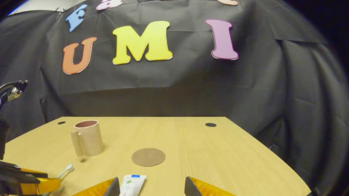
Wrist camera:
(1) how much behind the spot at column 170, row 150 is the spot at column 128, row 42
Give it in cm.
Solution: 37.7 cm
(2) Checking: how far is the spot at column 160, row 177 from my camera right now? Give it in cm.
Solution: 22.3 cm
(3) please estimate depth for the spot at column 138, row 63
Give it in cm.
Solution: 70.4 cm
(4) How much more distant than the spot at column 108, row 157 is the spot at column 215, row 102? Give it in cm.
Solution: 40.7 cm
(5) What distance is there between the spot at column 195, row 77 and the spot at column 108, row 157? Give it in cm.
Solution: 57.0 cm
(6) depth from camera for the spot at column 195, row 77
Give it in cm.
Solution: 67.9 cm
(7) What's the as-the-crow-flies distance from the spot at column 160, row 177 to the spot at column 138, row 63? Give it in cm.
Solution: 65.4 cm
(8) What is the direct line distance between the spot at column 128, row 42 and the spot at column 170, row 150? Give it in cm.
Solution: 72.8 cm
